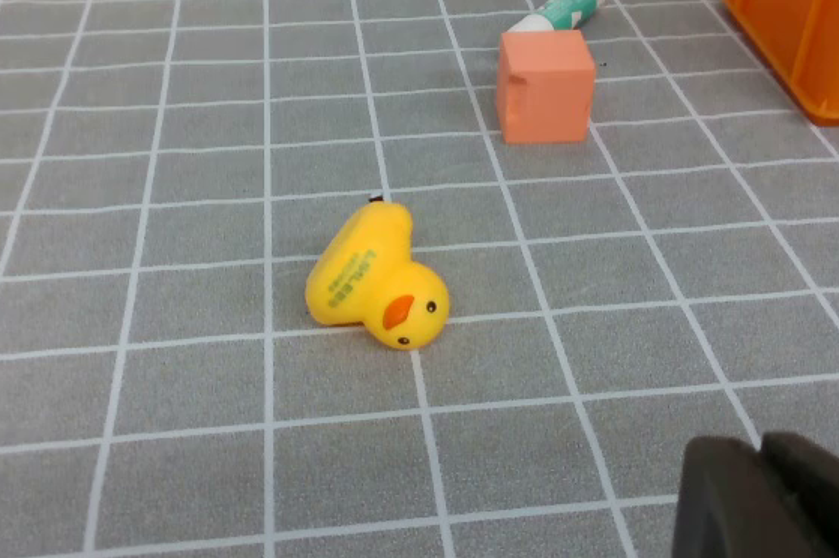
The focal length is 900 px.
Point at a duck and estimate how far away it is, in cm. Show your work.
Position in the image: (365, 279)
Endpoints: (324, 252), (448, 292)
Apparent span = √((448 − 324)² + (292 − 252)²) = 130 px
Real span ≈ 4.5 cm
Distance = focal length × real span ÷ apparent span = 900 × 4.5 ÷ 130 = 31.2 cm
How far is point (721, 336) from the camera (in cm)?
31.9
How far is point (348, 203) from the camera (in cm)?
38.1
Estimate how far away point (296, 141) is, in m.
0.417
